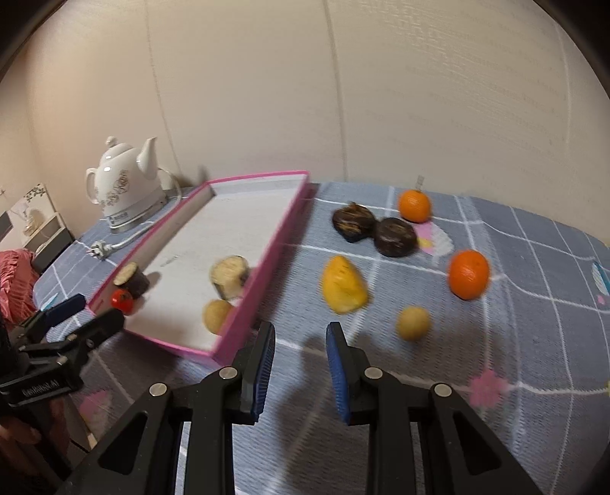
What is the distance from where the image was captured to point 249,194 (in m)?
0.36

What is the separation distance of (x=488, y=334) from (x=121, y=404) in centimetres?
28.5

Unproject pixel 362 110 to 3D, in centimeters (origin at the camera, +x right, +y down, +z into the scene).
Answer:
(9.0, -22.3, 27.7)

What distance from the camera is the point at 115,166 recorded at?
308 millimetres

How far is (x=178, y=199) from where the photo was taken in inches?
16.33

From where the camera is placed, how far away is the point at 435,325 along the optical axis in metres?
0.15

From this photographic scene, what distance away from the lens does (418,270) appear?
7.52 inches

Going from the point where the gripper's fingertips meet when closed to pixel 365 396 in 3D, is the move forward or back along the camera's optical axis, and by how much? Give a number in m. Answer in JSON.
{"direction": "back", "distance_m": 0.061}

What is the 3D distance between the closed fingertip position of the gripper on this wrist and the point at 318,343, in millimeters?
31

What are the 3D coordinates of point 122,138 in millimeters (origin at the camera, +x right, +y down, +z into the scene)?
(-506, -362, 452)

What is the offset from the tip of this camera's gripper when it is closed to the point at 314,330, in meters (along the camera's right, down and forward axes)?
(0.009, 0.010, 0.033)

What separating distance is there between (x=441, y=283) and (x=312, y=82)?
320mm

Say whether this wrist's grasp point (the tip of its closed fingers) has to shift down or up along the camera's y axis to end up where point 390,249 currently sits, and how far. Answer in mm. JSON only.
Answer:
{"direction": "up", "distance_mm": 51}

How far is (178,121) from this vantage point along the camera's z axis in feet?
1.26

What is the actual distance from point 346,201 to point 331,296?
17.9cm

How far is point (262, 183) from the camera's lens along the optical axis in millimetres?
358

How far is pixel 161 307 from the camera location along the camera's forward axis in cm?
19.7

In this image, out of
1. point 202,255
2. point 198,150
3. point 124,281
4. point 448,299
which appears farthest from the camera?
point 198,150

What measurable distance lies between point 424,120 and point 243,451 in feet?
1.31

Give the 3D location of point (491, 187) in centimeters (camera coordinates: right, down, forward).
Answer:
(29.5, -12.0, 25.9)

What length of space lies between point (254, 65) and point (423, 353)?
435mm

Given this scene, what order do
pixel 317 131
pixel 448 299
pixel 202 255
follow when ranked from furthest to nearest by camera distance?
pixel 317 131
pixel 202 255
pixel 448 299

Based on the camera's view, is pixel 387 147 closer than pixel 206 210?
Yes

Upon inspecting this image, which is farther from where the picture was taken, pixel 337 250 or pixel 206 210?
pixel 206 210

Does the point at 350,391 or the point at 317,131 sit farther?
the point at 317,131

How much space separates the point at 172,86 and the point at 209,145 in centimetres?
17.3

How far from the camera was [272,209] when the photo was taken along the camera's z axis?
30.9cm
